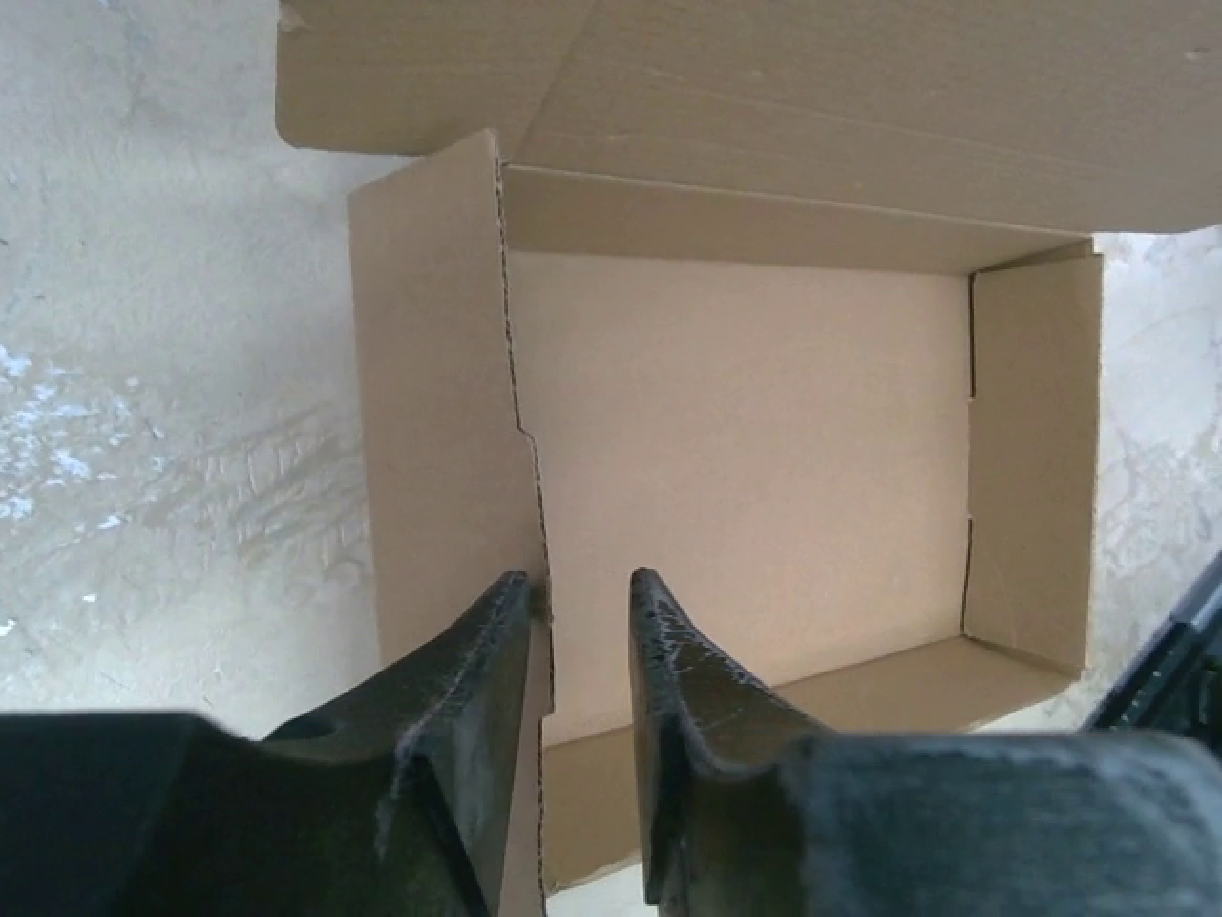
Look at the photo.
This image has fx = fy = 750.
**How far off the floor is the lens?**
25.5 cm

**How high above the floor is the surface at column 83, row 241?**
0.0 cm

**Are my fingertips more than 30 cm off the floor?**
no

